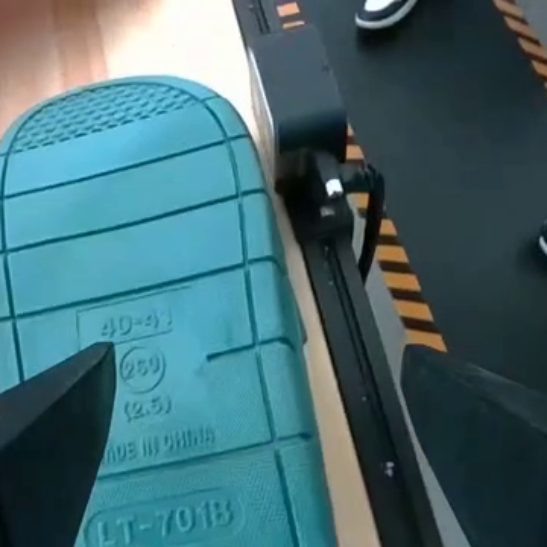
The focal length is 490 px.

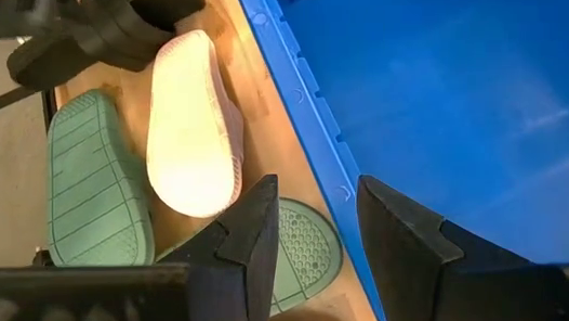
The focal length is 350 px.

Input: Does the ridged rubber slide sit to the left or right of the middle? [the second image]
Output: left
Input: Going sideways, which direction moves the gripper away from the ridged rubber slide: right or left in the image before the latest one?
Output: right
